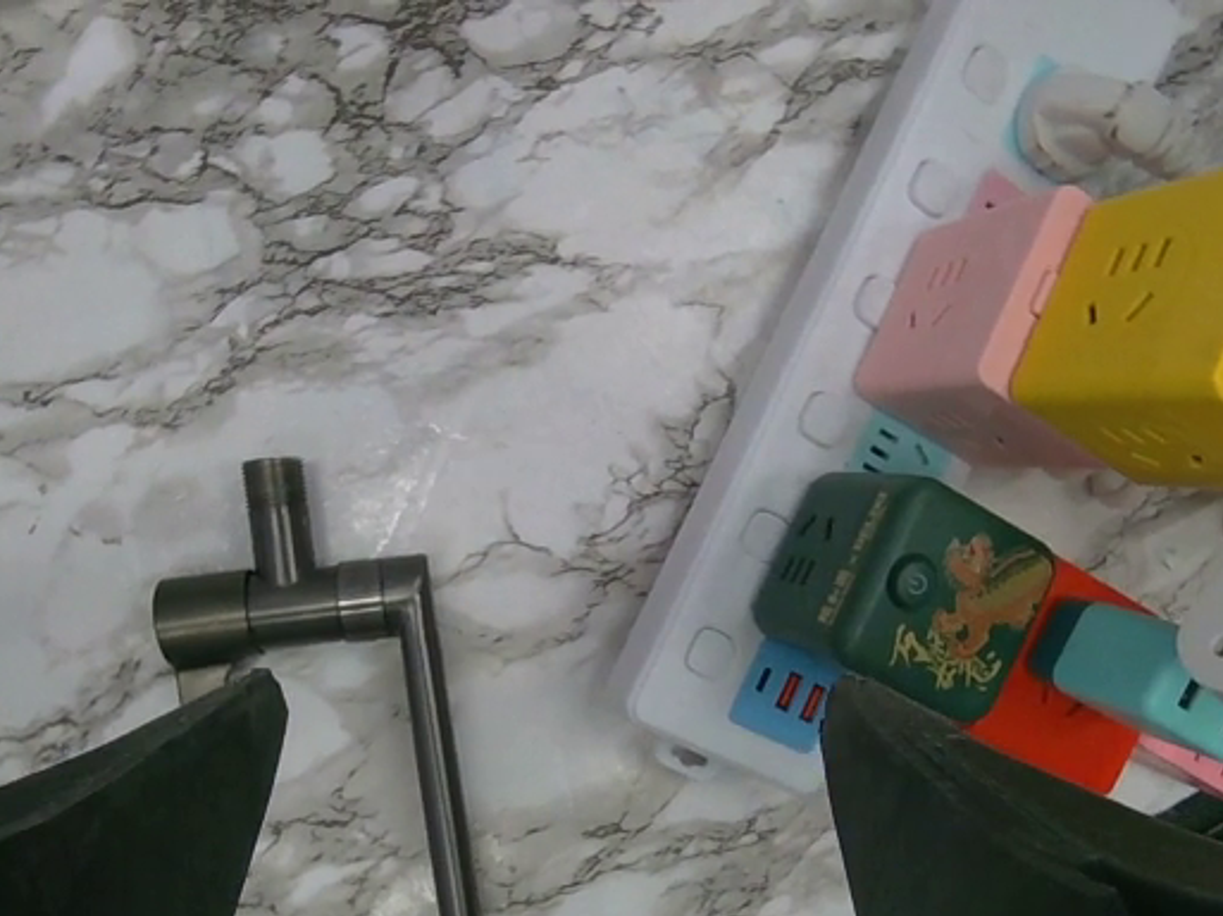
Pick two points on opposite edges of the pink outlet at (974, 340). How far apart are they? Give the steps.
True span: about 8.0 cm
Opposite edges: (970, 206), (979, 464)
Span in the image = sqrt((979 - 970)^2 + (464 - 206)^2) = 258 px
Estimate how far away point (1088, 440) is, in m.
0.249
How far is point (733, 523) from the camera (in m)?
0.299
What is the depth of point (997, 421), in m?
0.268
